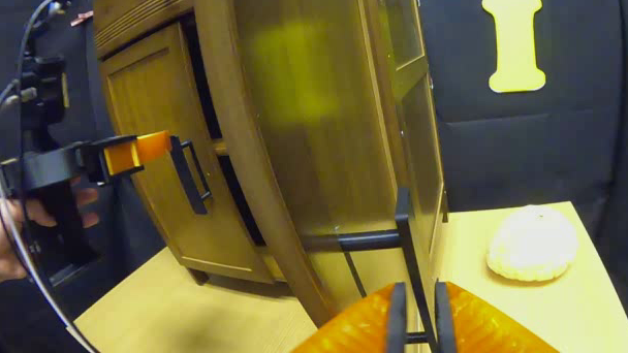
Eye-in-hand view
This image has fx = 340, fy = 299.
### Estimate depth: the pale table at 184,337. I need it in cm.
It's about 62.0 centimeters away.

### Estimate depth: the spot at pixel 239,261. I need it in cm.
It's about 60.3 centimeters away.

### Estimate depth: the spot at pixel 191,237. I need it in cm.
It's about 62.5 centimeters away.

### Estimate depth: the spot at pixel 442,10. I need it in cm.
It's about 73.5 centimeters away.

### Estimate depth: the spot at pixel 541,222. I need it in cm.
It's about 50.2 centimeters away.

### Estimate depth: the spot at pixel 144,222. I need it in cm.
It's about 110.5 centimeters away.

